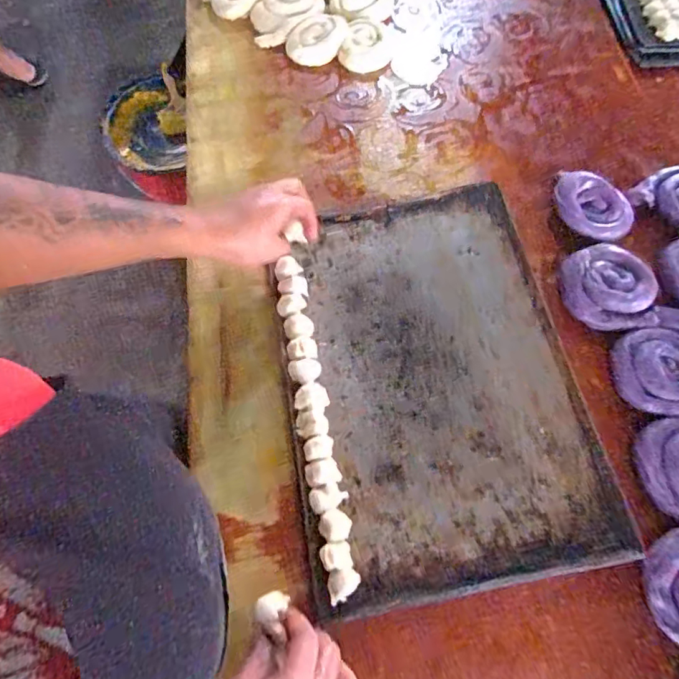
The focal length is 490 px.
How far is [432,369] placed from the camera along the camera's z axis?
22.82 inches

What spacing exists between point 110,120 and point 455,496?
0.660 meters

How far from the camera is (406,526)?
55.0 centimetres

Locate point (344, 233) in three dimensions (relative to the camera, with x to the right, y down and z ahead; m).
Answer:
(0.005, -0.144, 0.649)

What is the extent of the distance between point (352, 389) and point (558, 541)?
0.251m

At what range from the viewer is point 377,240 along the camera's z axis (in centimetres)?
63.9

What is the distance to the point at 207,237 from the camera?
1.590ft

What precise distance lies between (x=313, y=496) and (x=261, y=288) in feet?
0.786

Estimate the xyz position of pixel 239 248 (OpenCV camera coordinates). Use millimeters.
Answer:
(-107, -97, 508)

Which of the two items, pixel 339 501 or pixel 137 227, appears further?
pixel 339 501

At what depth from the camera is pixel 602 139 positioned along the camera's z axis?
71.0cm

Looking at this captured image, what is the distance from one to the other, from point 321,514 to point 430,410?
0.520 ft

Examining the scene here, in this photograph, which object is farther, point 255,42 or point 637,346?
point 255,42

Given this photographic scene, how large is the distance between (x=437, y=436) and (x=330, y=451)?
117 millimetres

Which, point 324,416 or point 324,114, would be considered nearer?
point 324,416

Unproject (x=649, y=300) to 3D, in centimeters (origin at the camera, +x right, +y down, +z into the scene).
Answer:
(38.6, -5.3, 63.5)

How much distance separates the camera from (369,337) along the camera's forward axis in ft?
1.960

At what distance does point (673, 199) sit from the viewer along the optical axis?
66.8 cm

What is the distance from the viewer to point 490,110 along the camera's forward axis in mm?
740

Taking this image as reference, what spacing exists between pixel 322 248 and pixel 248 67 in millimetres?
340

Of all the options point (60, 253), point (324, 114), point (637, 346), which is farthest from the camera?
point (324, 114)

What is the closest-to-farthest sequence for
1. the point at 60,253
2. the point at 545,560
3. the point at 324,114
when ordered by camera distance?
the point at 60,253 < the point at 545,560 < the point at 324,114

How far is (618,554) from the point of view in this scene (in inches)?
21.59
